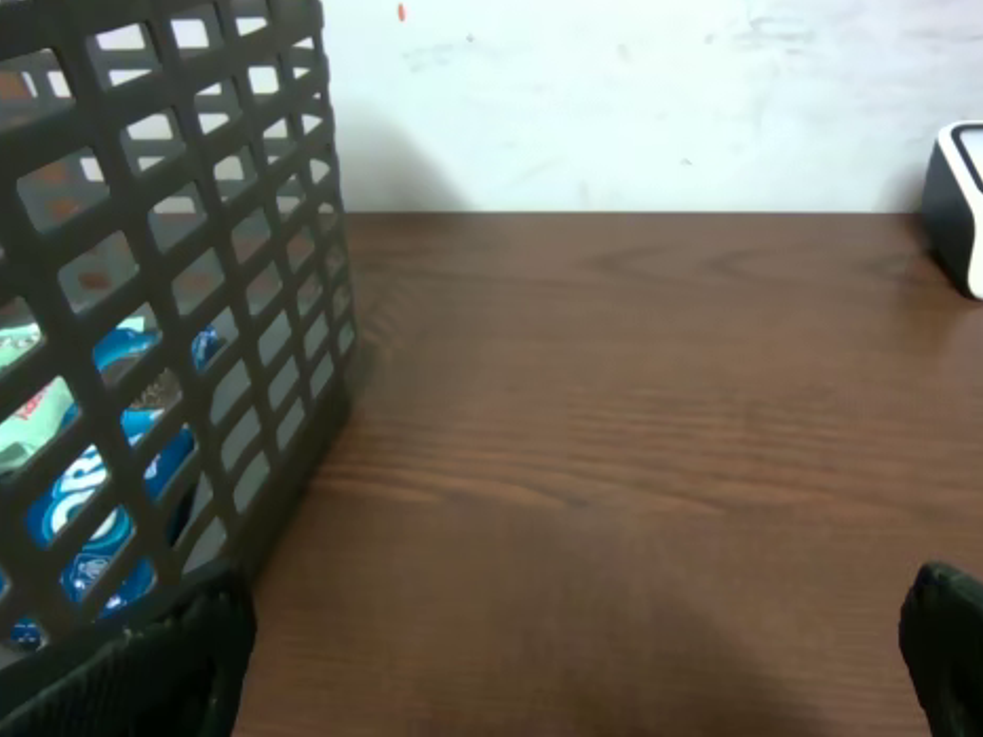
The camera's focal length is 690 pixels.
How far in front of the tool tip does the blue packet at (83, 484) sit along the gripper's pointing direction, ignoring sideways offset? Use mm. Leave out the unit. 82
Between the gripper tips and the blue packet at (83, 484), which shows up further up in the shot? the blue packet at (83, 484)
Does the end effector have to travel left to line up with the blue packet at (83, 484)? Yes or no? yes
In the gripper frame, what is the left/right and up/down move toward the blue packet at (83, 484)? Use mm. 135 to the left, then 42 down
